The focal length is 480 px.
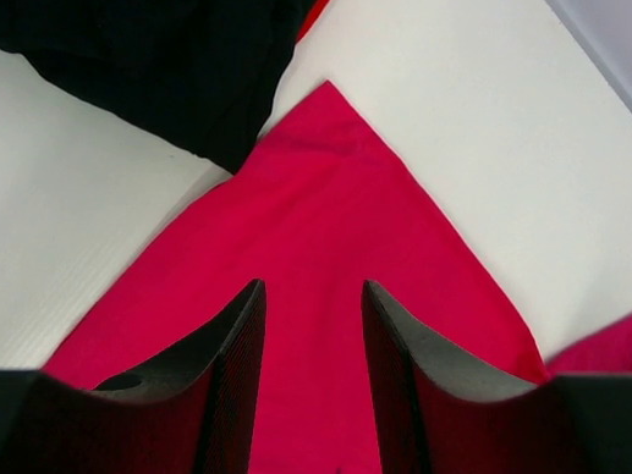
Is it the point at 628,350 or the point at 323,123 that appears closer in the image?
the point at 323,123

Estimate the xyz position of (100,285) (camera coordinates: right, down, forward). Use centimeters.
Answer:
(-17.1, 3.8, 38.3)

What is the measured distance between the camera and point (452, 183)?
50.1 centimetres

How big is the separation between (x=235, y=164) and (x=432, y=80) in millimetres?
235

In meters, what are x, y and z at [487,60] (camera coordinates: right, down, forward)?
(0.185, -0.191, 0.513)

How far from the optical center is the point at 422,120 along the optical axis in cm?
48.6

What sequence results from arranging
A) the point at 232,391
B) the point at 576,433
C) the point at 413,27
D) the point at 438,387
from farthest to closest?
1. the point at 413,27
2. the point at 232,391
3. the point at 438,387
4. the point at 576,433

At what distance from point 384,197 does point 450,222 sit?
85mm

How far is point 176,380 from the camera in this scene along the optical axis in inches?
3.04

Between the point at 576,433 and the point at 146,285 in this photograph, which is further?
the point at 146,285

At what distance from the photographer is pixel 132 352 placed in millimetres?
391

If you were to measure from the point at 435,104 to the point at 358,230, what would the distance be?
15.7 cm

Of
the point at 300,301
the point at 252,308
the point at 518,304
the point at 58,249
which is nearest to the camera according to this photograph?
the point at 252,308

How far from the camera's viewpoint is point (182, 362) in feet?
0.29

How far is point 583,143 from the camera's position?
0.57m

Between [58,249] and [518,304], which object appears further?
[518,304]

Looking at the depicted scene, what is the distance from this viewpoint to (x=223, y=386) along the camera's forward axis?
8.5 cm

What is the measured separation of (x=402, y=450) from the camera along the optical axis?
8.9cm

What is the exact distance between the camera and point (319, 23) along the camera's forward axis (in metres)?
0.44

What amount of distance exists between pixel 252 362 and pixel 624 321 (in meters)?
0.63

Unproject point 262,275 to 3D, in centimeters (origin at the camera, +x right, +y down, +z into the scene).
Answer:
(-4.8, 3.4, 42.7)

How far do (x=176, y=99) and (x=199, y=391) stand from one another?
1.009 feet

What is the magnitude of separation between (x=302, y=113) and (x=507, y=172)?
24.6 centimetres
